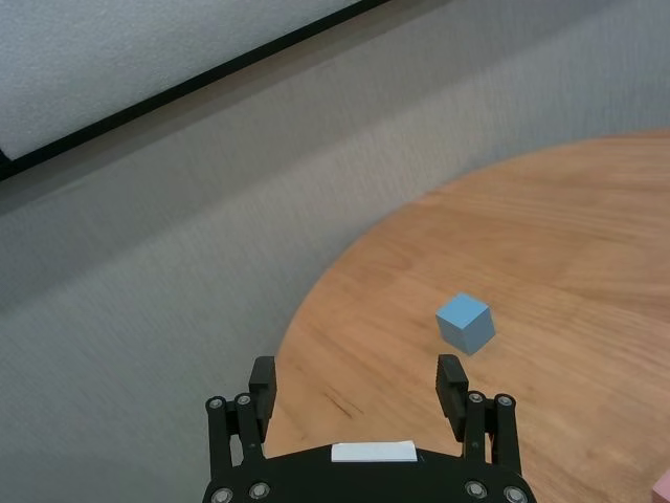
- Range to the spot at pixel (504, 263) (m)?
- 0.391 meters
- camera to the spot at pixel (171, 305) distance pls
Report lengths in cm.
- 50.1 centimeters
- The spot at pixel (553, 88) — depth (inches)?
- 22.8 inches
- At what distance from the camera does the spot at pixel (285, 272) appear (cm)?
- 54.0 centimeters
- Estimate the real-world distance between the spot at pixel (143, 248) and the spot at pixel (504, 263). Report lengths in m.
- 0.385 meters
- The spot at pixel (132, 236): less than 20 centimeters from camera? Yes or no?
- no
